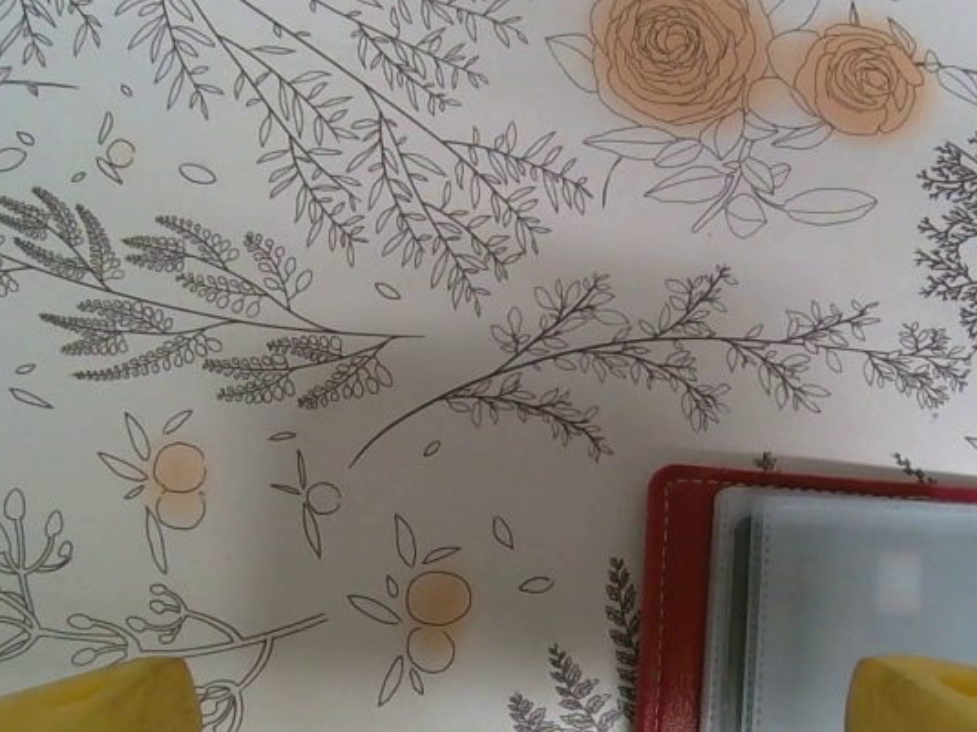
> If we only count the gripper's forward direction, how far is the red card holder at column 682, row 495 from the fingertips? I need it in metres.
Something like 0.055 m.
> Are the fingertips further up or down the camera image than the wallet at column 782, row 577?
The fingertips are further down in the camera image.
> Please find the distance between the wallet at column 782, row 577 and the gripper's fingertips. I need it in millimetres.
Around 70 mm, I'd say.
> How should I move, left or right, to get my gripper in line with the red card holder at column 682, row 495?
Right for the red card holder at column 682, row 495.
